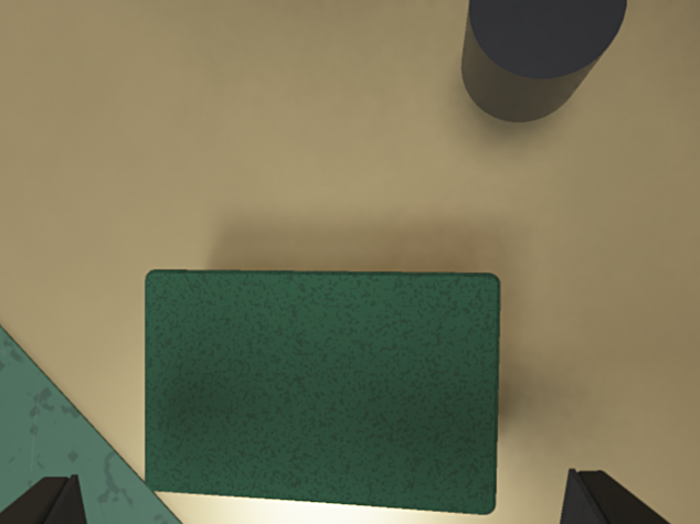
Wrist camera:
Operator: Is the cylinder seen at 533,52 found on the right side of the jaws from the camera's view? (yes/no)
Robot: yes
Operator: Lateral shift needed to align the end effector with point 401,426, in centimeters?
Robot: right 1.8 cm
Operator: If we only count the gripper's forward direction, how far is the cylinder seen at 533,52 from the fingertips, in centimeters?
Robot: approximately 5.2 cm
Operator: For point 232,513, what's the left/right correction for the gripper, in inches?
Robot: left 1.1 in
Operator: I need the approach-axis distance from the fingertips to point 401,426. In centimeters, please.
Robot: approximately 2.6 cm
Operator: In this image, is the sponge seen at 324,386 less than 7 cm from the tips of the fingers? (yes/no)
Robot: yes
